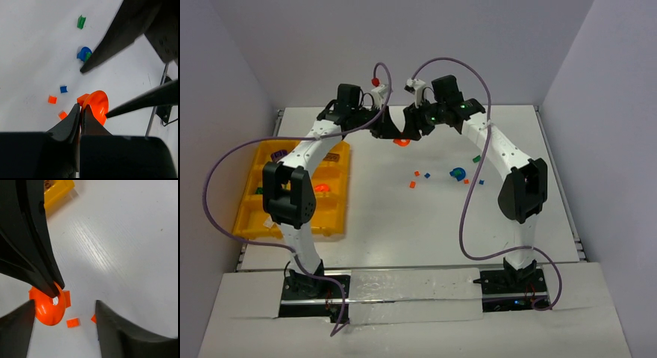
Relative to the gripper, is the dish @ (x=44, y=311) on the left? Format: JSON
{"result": true}
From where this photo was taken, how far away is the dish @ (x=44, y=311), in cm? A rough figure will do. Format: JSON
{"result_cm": 16}
